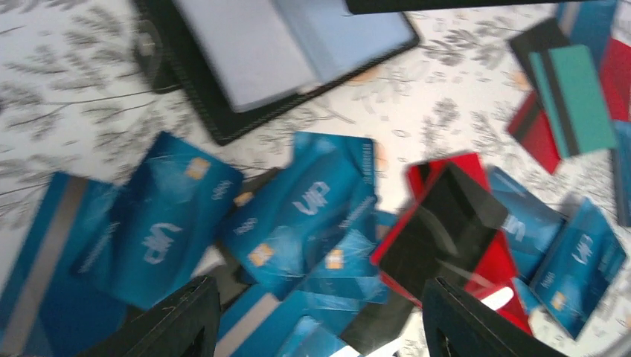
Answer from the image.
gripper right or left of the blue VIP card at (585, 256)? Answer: left
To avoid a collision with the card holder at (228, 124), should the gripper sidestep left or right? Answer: right
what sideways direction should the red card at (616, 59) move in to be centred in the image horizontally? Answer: left
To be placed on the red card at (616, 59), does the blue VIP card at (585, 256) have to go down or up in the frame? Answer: up
